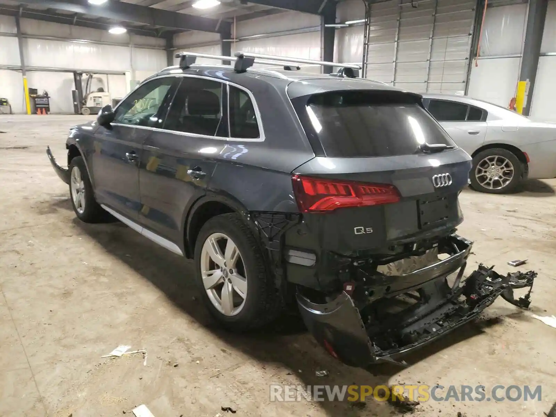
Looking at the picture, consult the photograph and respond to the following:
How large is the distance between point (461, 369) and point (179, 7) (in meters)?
19.9

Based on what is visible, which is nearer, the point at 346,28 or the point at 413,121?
the point at 413,121

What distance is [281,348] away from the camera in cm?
256

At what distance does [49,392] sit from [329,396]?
1429mm

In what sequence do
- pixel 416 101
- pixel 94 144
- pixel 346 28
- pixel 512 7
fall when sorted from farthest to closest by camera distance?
1. pixel 346 28
2. pixel 512 7
3. pixel 94 144
4. pixel 416 101

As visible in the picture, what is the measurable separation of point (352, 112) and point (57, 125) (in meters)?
17.7

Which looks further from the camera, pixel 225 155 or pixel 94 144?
pixel 94 144

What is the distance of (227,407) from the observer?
2.06 metres

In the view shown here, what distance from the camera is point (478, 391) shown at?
7.34 feet

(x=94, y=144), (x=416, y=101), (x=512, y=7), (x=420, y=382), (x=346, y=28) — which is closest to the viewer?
(x=420, y=382)

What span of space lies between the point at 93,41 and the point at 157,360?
88.8 feet

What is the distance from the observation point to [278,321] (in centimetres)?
285

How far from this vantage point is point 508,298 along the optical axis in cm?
300

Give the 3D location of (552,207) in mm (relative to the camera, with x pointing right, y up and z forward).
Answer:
(3875, 12, 5930)

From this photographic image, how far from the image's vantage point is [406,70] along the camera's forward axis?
12.7 metres

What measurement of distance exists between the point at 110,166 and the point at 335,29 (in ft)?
42.7

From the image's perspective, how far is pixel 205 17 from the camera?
65.2ft

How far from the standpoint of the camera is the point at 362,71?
1402 cm

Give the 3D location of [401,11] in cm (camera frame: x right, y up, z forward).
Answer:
(366, 585, 1246)

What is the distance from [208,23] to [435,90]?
1237 centimetres

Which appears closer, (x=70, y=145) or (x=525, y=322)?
(x=525, y=322)

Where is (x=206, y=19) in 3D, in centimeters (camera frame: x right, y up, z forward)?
(-338, 896, 1986)

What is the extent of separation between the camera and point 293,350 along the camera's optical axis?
254 centimetres
